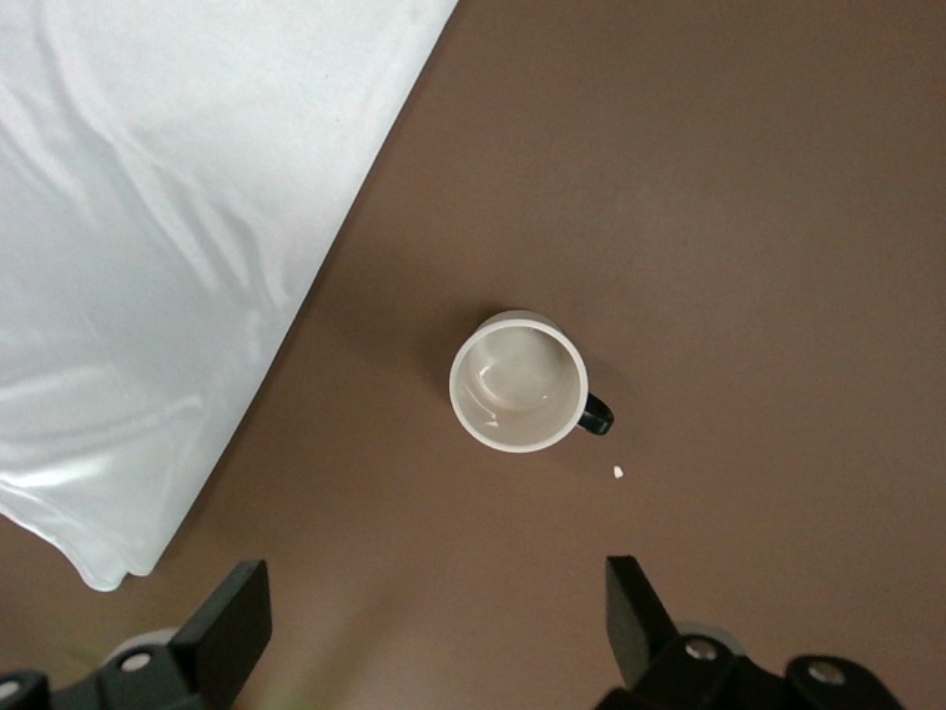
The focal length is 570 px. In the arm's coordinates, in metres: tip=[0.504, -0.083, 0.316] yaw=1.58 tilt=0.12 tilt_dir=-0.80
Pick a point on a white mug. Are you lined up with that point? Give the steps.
White mug: at (518, 383)
Spot straight below the gripper: (493, 353)
Error right in the image ~ 0.021 m
Error up in the image ~ -0.025 m
Image right, in the arm's axes = (cos(yaw), sin(yaw)) = (cos(1.58), sin(1.58)) = (-0.009, 1.000)
Image up, in the arm's axes = (-sin(yaw), cos(yaw)) = (-1.000, -0.009)
Move = error right * image right + error up * image up = 0.021 * (-0.009, 1.000) + (-0.025) * (-1.000, -0.009) = (0.025, 0.021) m
Target = tip + move = (0.504, -0.083) + (0.025, 0.021) = (0.529, -0.062) m
Length of the move = sqrt(0.025**2 + 0.021**2) = 0.033 m
Lined up (within 0.02 m)? 0.033 >= 0.02, so no
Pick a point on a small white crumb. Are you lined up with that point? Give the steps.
Small white crumb: at (617, 472)
Spot straight below the gripper: (493, 353)
Error right in the image ~ 0.105 m
Error up in the image ~ -0.102 m
Image right, in the arm's axes = (cos(yaw), sin(yaw)) = (cos(1.58), sin(1.58)) = (-0.009, 1.000)
Image up, in the arm's axes = (-sin(yaw), cos(yaw)) = (-1.000, -0.009)
Move = error right * image right + error up * image up = 0.105 * (-0.009, 1.000) + (-0.102) * (-1.000, -0.009) = (0.101, 0.106) m
Target = tip + move = (0.504, -0.083) + (0.101, 0.106) = (0.605, 0.023) m
Length of the move = sqrt(0.101**2 + 0.106**2) = 0.146 m
Lined up (within 0.02 m)? 0.146 >= 0.02, so no
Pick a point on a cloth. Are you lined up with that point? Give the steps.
Cloth: at (163, 222)
Spot straight below the gripper: (493, 353)
Error right in the image ~ -0.272 m
Error up in the image ~ 0.109 m
Image right, in the arm's axes = (cos(yaw), sin(yaw)) = (cos(1.58), sin(1.58)) = (-0.009, 1.000)
Image up, in the arm's axes = (-sin(yaw), cos(yaw)) = (-1.000, -0.009)
Move = error right * image right + error up * image up = -0.272 * (-0.009, 1.000) + 0.109 * (-1.000, -0.009) = (-0.107, -0.273) m
Target = tip + move = (0.504, -0.083) + (-0.107, -0.273) = (0.397, -0.356) m
Length of the move = sqrt((-0.107)**2 + (-0.273)**2) = 0.293 m
Lined up (within 0.02 m)? 0.293 >= 0.02, so no
